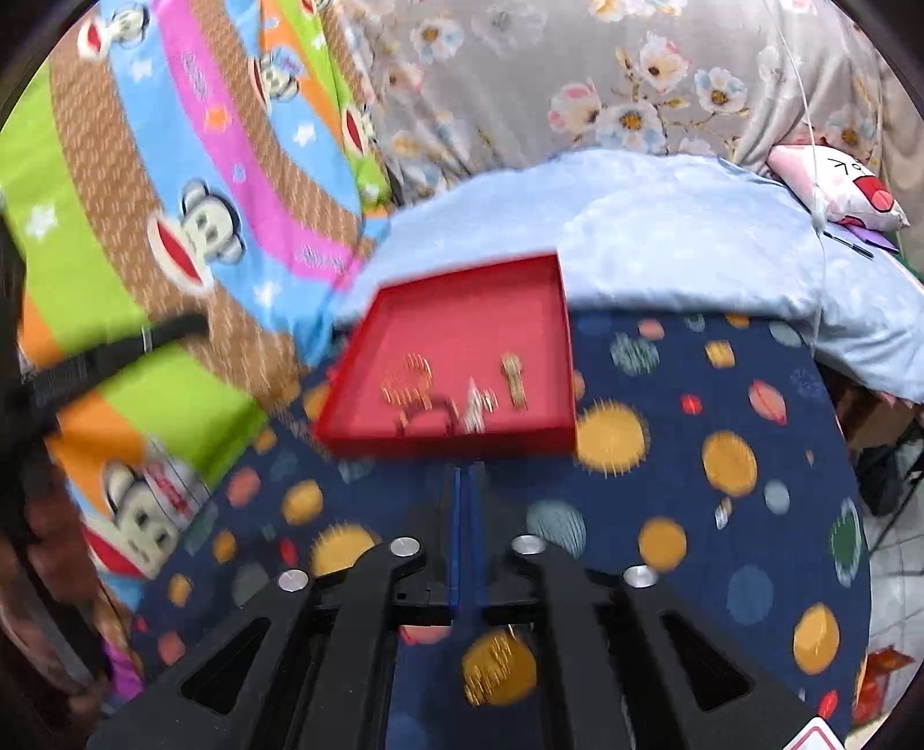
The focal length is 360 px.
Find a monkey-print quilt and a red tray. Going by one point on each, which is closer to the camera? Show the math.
Monkey-print quilt: pixel (245, 186), depth ≈ 53.5 cm
Red tray: pixel (460, 318), depth ≈ 44.0 cm
Comparison: 44.0 < 53.5
Closer: red tray
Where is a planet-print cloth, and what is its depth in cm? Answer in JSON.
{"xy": [710, 469], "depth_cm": 22.6}
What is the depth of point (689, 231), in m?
0.480
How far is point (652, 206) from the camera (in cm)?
60.4
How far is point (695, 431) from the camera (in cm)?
25.6
